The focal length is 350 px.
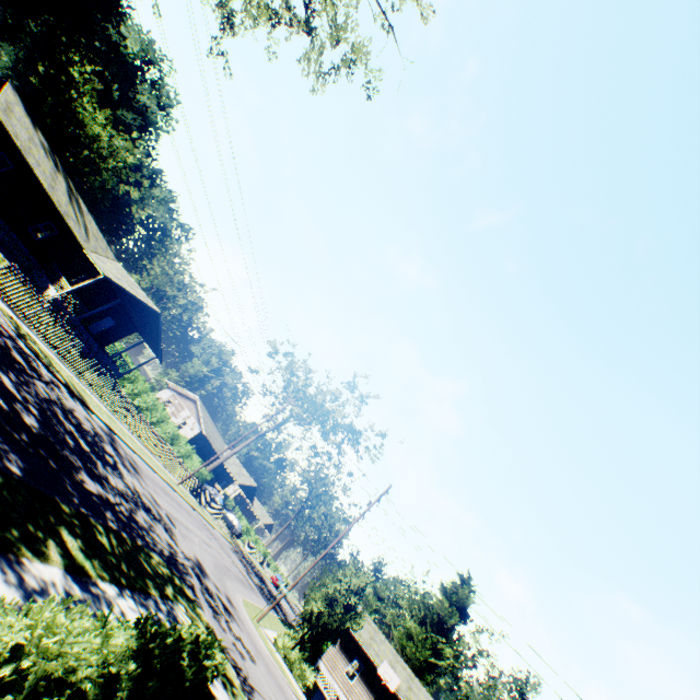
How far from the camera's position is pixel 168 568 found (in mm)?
11969

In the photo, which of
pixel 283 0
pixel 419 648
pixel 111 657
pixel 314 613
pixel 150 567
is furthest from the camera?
pixel 419 648

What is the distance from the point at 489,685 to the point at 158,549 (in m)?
67.3

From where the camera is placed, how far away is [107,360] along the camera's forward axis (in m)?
31.4

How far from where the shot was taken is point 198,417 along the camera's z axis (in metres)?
51.1

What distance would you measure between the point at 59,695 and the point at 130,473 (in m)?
14.5

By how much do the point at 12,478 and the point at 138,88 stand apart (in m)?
90.7

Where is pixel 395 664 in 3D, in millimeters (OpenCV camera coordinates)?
(4199, 29087, 32375)

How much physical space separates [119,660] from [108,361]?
32744 millimetres

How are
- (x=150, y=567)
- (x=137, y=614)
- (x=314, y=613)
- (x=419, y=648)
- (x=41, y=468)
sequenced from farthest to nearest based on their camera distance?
(x=419, y=648) → (x=314, y=613) → (x=150, y=567) → (x=41, y=468) → (x=137, y=614)

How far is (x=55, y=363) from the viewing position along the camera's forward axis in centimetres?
1619

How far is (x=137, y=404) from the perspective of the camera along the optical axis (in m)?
38.8

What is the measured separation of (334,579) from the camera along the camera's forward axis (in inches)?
885

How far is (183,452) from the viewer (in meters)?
35.4

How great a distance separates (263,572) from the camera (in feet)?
177

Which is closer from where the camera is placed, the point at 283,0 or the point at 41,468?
the point at 41,468

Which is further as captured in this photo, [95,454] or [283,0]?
[283,0]

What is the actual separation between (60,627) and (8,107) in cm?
3346

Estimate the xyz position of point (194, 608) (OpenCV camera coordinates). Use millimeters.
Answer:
(-5180, 8597, 11633)

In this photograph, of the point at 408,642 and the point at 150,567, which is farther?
the point at 408,642

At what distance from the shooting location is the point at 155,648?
5996 mm

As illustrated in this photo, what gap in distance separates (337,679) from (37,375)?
33.8m

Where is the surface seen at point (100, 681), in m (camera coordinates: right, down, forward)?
(-3.12, 4.15, 4.37)
